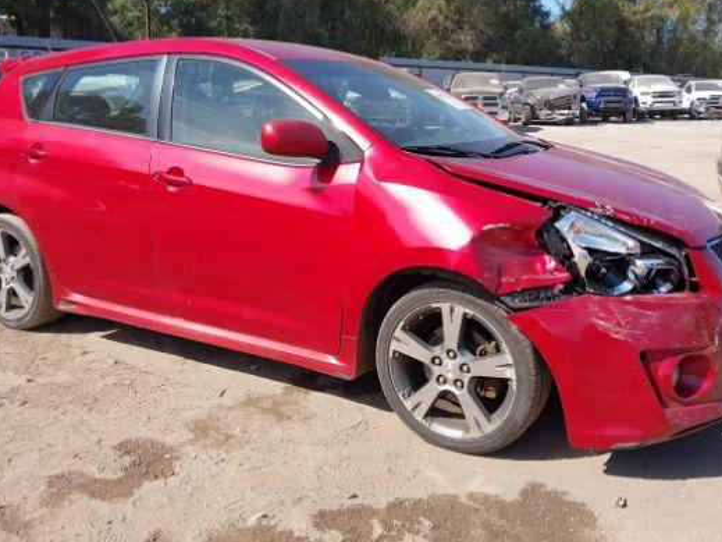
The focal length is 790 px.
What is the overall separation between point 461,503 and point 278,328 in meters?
1.19

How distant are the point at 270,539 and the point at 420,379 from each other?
40.2 inches

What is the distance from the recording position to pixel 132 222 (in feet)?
13.1

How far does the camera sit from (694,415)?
116 inches

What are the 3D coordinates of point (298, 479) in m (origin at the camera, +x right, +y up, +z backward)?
(-0.25, -0.82, -3.15)

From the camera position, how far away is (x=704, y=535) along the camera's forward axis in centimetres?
275

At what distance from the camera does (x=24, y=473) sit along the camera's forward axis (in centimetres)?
319

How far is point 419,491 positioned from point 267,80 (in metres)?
1.98

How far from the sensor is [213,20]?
4014 cm

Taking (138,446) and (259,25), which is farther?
(259,25)

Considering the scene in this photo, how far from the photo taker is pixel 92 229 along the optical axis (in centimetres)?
417

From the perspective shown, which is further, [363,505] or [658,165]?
[658,165]

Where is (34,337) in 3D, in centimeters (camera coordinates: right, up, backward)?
(-191, -39, -468)

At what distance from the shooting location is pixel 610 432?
2978mm

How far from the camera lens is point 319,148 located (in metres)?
3.36

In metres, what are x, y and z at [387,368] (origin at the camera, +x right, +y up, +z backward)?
(0.11, -0.42, -3.42)

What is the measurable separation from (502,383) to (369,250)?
0.78 meters

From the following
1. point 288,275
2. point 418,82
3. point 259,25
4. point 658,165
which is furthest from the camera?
point 259,25

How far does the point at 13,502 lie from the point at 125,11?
3772cm

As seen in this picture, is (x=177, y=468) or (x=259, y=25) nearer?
(x=177, y=468)

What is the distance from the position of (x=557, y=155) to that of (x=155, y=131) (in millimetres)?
2005

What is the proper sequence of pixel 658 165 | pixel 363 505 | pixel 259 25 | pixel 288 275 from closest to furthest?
pixel 363 505, pixel 288 275, pixel 658 165, pixel 259 25

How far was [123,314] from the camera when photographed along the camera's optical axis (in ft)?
13.9
